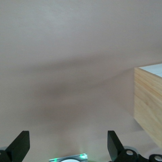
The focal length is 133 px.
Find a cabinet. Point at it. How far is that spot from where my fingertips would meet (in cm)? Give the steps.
Where the fingertips would meet: at (69, 133), depth ≈ 16.4 cm
Cabinet: at (158, 109), depth ≈ 44.2 cm
Ahead = object depth − fingertip depth = 44.2 − 16.4 = 27.8 cm
Right of the fingertips ≈ 28.3 cm
Down from the fingertips ≈ 2.7 cm
Total distance = √(ahead² + right² + down²) = √(27.8² + 28.3² + 2.7²) = 39.8 cm
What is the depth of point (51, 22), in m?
0.462
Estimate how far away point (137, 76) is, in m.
0.539
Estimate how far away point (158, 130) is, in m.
0.458
